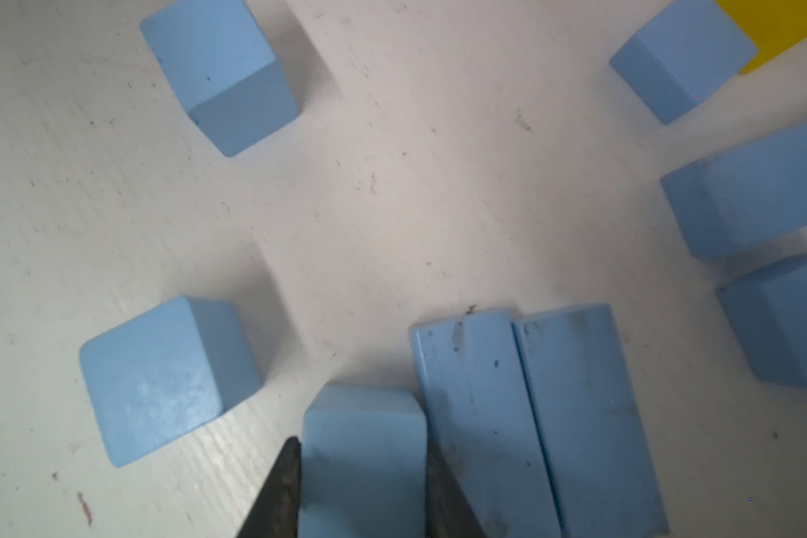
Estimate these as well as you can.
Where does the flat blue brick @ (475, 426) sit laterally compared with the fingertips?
3.1 cm to the right

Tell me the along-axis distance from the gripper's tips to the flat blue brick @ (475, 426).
approximately 1.0 cm

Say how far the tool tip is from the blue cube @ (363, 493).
approximately 1.2 cm

